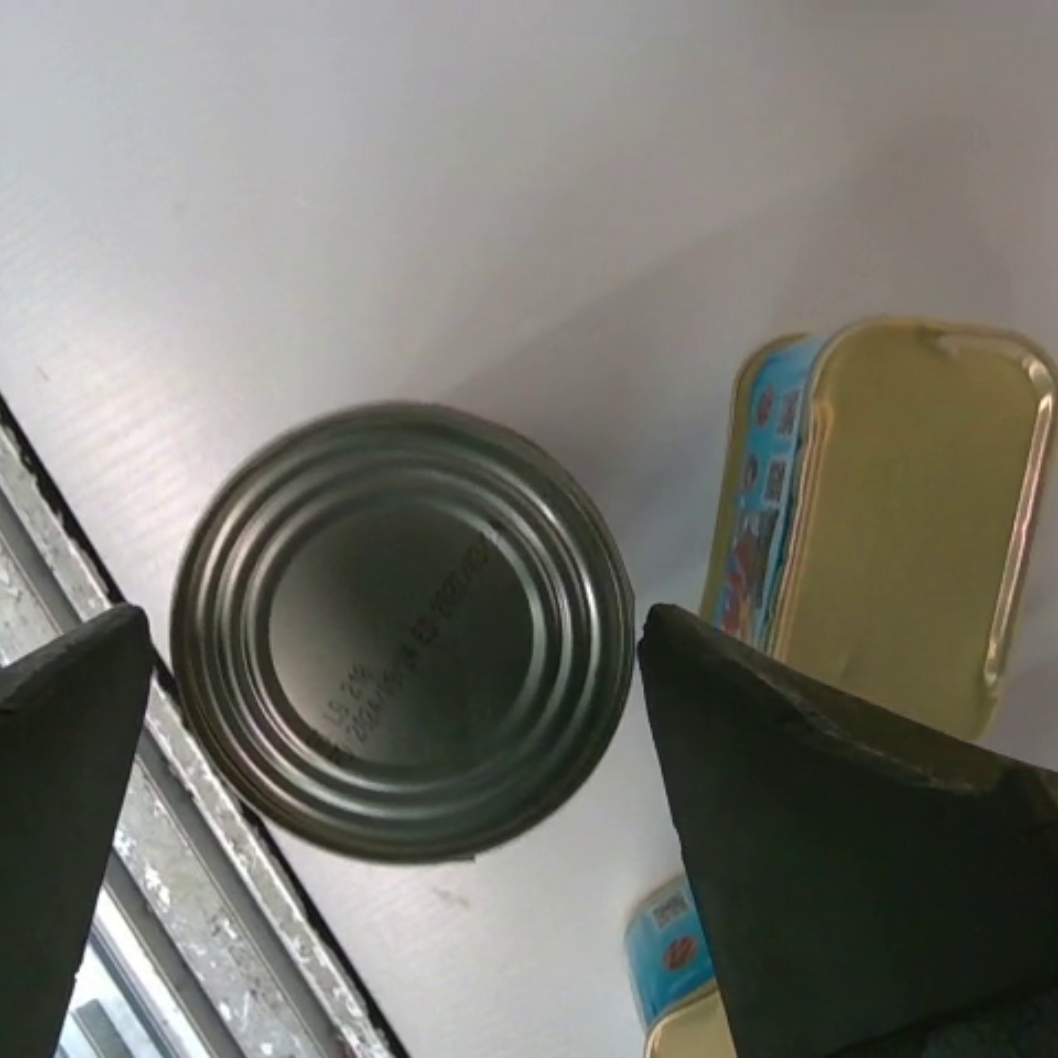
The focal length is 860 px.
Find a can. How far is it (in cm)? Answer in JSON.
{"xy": [404, 629], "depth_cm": 13.5}
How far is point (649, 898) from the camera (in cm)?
24.3
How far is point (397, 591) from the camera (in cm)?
13.5
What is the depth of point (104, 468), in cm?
24.4
